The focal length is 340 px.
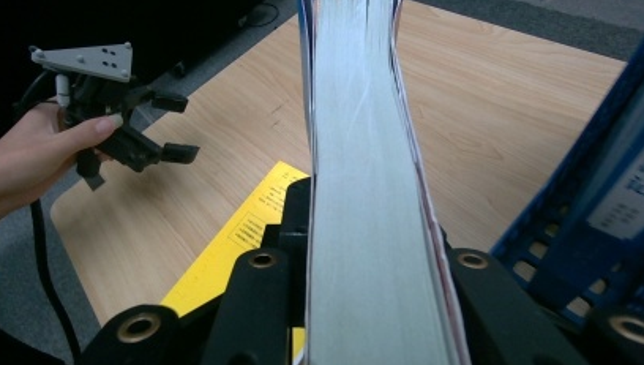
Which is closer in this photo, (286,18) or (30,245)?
(30,245)

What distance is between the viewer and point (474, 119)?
15.28 inches

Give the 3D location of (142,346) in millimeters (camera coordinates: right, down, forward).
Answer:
(-29, 27, 55)

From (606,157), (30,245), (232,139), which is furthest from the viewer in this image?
(30,245)

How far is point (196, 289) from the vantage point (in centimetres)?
32.7

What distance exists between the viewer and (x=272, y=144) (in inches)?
17.12

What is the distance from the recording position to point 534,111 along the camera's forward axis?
37.6cm

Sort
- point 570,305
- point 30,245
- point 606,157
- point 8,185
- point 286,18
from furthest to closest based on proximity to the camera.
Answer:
point 286,18 > point 30,245 > point 8,185 > point 570,305 > point 606,157

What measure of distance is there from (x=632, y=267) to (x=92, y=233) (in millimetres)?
553

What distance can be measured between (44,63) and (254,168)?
0.726 feet

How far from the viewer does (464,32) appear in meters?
0.469

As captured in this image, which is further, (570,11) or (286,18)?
(286,18)

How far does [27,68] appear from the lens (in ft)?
3.548

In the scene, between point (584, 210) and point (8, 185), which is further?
point (8, 185)

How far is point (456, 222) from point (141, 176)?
0.397 metres

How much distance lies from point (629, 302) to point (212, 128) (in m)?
0.467

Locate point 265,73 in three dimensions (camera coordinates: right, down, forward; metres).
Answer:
(-0.085, -0.165, 0.517)

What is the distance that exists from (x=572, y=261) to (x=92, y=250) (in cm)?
47.5

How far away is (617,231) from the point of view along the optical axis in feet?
0.564

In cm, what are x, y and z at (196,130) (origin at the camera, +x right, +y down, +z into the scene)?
(-17.8, -7.4, 48.2)

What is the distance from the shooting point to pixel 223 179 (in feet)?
1.385

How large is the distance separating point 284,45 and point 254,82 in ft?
0.286

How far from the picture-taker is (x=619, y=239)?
6.91 inches
